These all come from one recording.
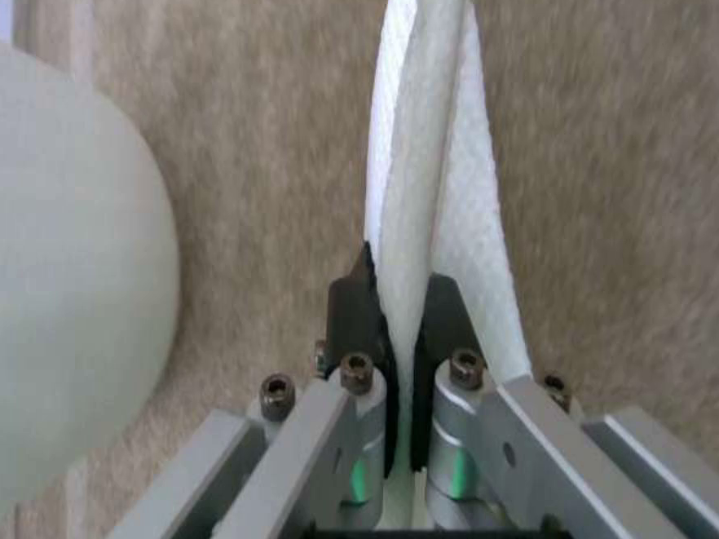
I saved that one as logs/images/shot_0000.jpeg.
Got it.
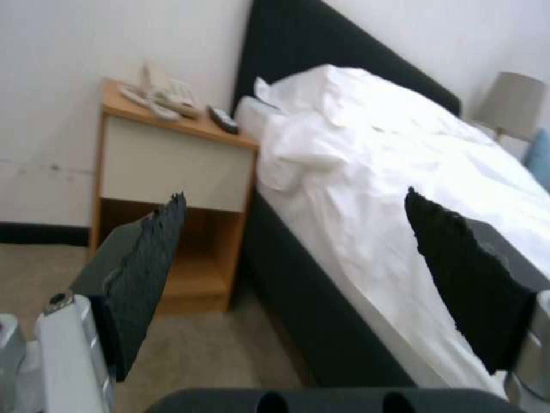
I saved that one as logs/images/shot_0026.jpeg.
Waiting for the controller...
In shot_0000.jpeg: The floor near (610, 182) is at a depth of 15 cm.
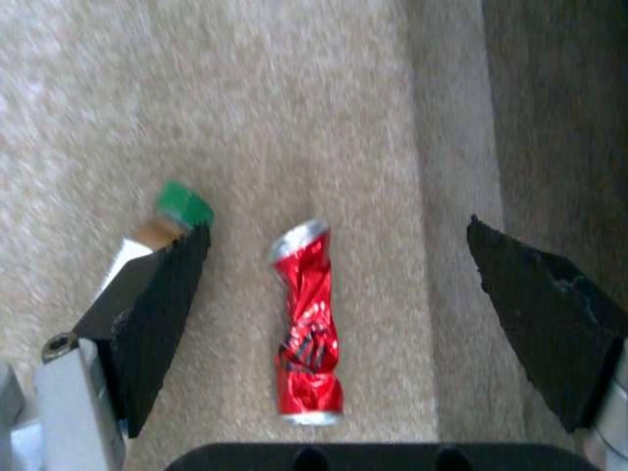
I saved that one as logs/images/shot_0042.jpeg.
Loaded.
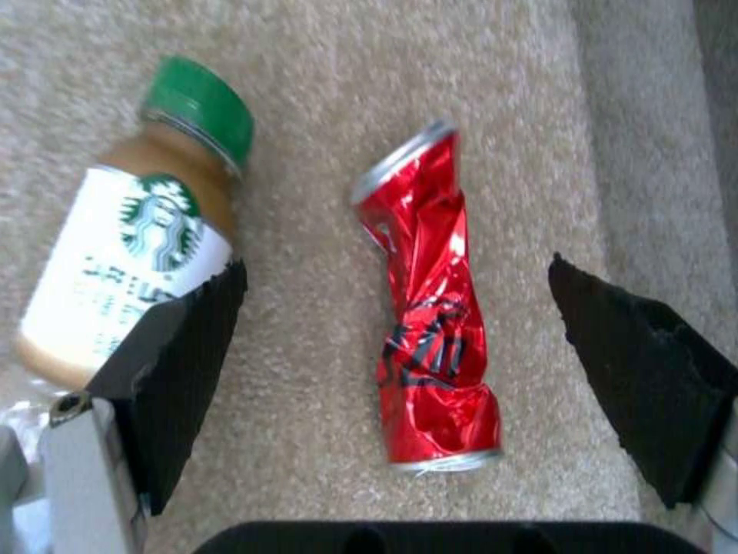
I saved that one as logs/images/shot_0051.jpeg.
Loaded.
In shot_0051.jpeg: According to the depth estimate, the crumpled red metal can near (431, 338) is 20 cm from the camera.
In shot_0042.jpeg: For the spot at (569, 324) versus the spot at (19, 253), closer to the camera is the spot at (569, 324).
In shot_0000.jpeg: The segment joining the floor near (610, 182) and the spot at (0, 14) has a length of 76 cm.
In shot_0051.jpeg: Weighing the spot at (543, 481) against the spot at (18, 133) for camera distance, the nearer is the spot at (18, 133).
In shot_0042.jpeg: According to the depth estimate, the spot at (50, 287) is 25 cm from the camera.
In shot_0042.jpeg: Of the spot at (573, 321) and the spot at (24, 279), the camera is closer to the spot at (573, 321).
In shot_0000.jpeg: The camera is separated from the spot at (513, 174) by 17 cm.
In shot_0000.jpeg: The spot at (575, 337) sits 16 cm from the camera.
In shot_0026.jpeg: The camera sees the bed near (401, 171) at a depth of 51 cm.
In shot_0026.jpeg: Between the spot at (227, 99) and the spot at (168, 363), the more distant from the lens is the spot at (227, 99).
